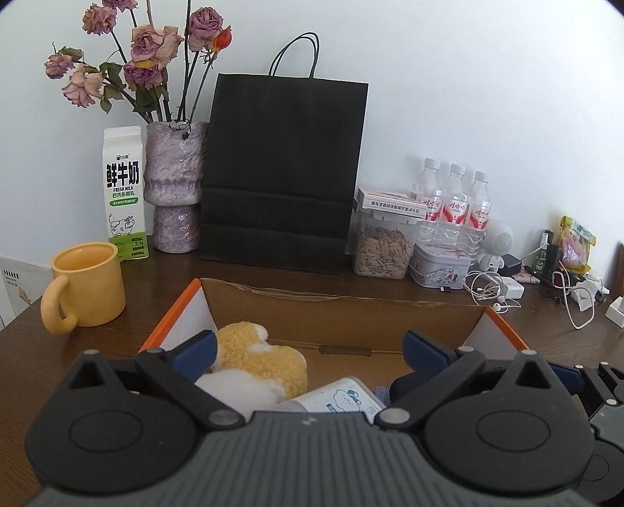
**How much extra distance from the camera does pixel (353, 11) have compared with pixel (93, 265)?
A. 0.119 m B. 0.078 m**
A

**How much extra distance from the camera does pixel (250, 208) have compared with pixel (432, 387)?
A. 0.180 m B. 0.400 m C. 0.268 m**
B

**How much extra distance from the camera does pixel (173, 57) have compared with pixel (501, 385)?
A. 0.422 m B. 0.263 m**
B

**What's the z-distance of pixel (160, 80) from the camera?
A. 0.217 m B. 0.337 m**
B

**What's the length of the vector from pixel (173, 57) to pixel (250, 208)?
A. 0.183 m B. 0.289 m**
B

